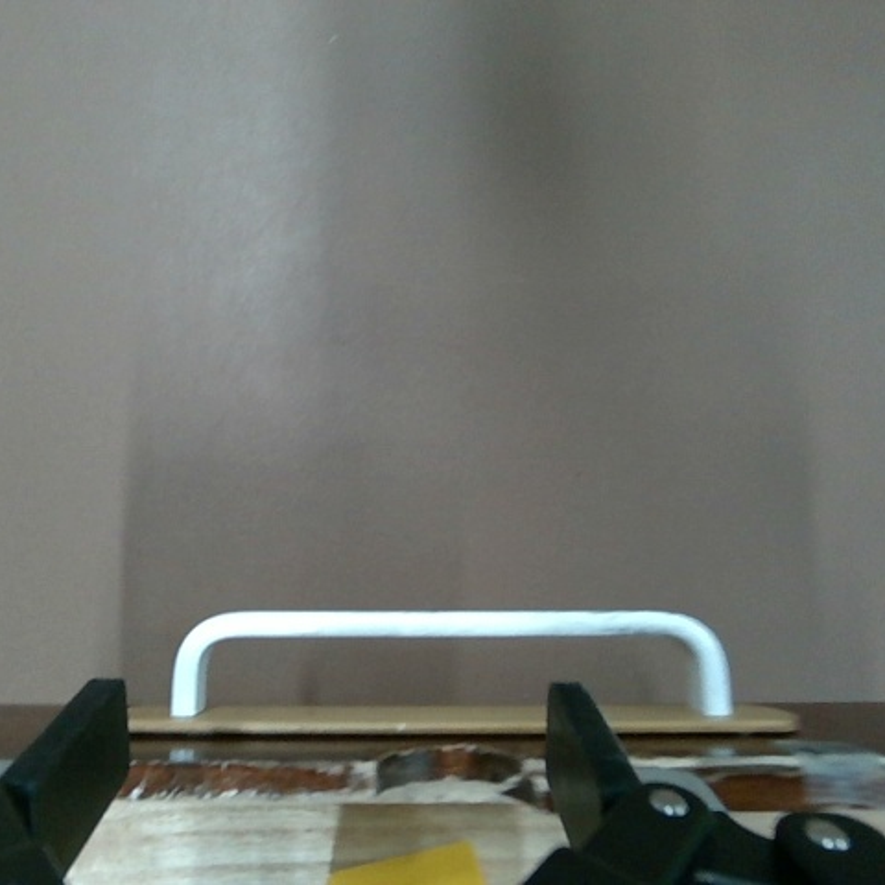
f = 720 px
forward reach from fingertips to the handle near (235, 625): 0.053 meters
